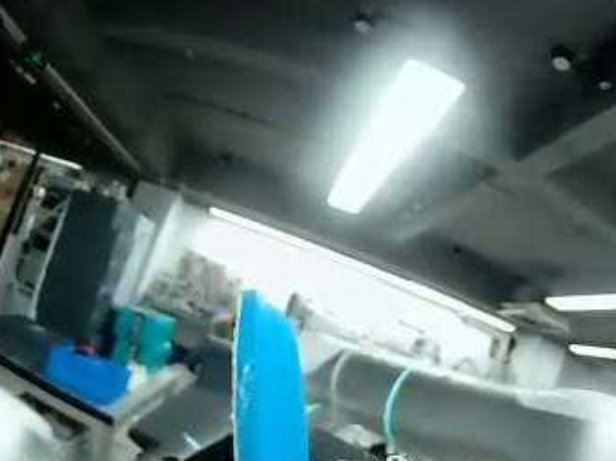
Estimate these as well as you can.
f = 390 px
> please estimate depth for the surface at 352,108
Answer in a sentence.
It's 361 cm away.
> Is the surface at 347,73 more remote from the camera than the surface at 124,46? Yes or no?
No
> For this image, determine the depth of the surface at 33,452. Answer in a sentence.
It's 24 cm away.
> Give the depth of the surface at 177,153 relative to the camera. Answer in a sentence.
I'd estimate 643 cm.
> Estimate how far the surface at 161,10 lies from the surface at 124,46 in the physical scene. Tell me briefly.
Somewhere around 107 cm.
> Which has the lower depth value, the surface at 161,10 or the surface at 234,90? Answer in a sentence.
The closer one is the surface at 161,10.
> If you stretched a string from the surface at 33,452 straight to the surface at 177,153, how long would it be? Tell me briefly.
Estimated: 670 cm.
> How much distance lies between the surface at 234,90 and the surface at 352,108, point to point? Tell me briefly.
Best guess: 134 cm.
